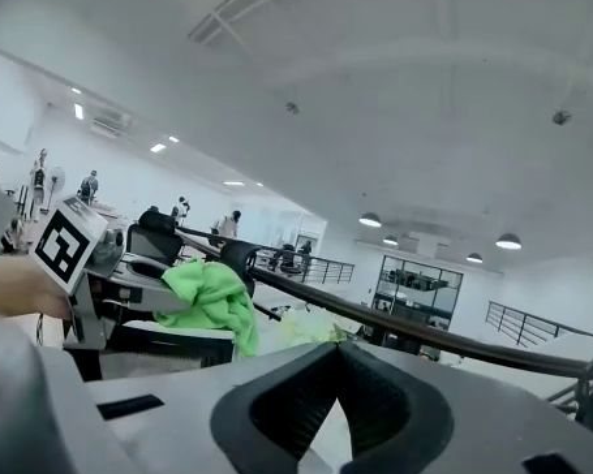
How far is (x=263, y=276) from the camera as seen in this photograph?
3.804 ft

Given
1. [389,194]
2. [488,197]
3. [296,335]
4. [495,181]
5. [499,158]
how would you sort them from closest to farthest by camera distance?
[296,335]
[499,158]
[495,181]
[488,197]
[389,194]

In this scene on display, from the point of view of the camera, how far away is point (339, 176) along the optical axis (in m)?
4.983

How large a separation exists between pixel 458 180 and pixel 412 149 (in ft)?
4.554

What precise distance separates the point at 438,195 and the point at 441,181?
68.4cm

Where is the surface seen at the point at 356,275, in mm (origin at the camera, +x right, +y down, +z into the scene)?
(2655, 1732, 8383)

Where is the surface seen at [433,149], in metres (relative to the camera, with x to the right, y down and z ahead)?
(2.515, -1.736, 2.988)

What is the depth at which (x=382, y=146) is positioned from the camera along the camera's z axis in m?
3.567

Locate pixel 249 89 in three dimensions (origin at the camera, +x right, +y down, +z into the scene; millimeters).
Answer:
(-851, -2394, 2849)

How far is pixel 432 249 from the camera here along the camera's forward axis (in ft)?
18.903

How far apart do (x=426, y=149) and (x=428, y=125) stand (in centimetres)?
63.1

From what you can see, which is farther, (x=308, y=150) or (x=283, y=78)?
(x=308, y=150)

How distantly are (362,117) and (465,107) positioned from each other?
1.697 metres

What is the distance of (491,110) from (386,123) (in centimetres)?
172.2

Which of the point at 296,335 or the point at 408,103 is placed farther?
the point at 408,103

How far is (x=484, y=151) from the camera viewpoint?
91.98 inches

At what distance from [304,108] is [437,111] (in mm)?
2243

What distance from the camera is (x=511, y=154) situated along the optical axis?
1.974 m

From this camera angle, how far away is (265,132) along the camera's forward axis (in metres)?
3.595

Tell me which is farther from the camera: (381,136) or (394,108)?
(381,136)

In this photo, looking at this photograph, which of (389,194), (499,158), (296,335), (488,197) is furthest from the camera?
(389,194)

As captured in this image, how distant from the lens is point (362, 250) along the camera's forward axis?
8485 mm

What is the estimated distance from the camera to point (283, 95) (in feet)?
10.069
